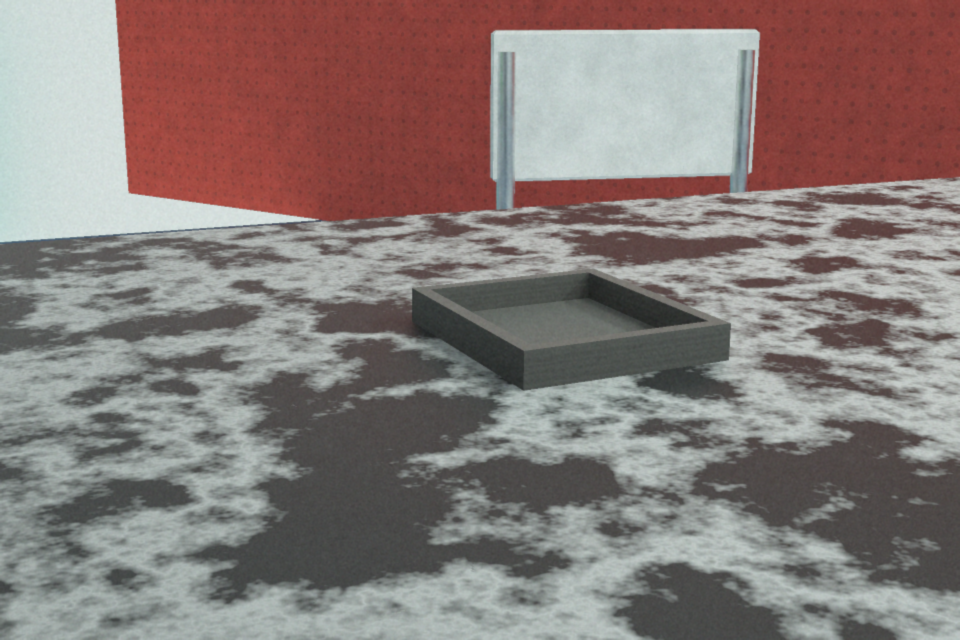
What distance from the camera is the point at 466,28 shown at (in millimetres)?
4450

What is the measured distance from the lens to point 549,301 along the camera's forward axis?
0.55 metres

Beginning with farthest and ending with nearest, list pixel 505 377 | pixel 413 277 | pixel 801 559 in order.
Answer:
pixel 413 277
pixel 505 377
pixel 801 559

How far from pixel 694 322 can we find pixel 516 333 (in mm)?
70

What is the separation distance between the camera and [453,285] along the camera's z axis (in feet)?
1.75

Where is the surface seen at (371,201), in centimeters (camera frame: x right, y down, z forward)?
(-41.3, -45.1, 485.5)

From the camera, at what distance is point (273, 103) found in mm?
5027

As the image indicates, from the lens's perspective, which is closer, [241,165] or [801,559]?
[801,559]

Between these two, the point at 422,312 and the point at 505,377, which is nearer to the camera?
the point at 505,377

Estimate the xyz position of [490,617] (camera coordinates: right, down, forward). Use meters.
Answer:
(0.002, 0.067, 0.287)

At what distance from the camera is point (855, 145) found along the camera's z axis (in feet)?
12.39

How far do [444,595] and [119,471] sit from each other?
12.3 cm

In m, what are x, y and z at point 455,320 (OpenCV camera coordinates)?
(-0.009, 0.000, 0.490)

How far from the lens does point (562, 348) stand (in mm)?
446

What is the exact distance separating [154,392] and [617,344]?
0.16 m

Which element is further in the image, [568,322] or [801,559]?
[568,322]

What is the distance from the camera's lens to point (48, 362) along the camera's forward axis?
18.67 inches

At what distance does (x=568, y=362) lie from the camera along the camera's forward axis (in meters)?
0.45

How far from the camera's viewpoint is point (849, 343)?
1.647 feet

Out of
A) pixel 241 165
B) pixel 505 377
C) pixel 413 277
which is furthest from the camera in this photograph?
pixel 241 165

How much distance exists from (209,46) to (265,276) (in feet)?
15.66

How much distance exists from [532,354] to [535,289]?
0.11m
